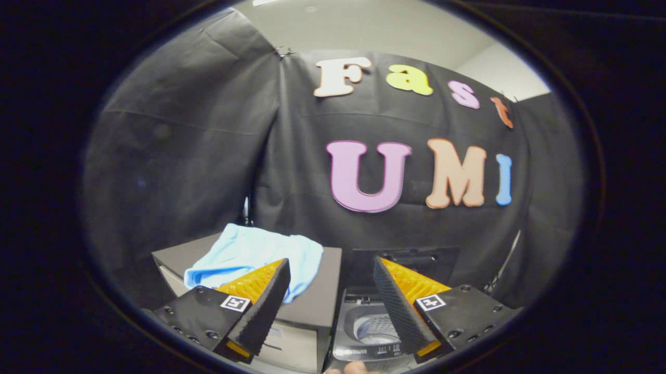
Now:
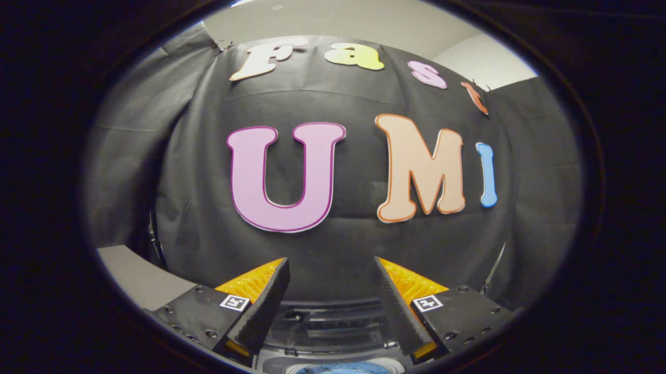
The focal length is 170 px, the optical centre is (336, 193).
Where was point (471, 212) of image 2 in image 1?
[489, 207]
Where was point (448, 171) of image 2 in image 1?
[473, 177]
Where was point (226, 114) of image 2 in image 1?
[319, 126]
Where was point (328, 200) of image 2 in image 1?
[398, 192]
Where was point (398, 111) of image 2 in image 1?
[442, 134]
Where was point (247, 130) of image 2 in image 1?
[343, 142]
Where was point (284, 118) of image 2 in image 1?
[370, 136]
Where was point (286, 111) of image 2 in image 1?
[371, 132]
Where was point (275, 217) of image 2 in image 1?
[362, 202]
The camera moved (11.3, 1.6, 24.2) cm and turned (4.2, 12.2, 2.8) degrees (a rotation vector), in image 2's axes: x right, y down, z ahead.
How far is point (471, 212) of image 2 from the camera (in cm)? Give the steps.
Match in image 1: (489, 207)
Lens distortion: too large to triangulate
Depth ≈ 43.6 cm
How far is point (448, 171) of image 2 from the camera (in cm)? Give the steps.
Match in image 1: (473, 177)
Lens distortion: too large to triangulate
Depth ≈ 40.9 cm
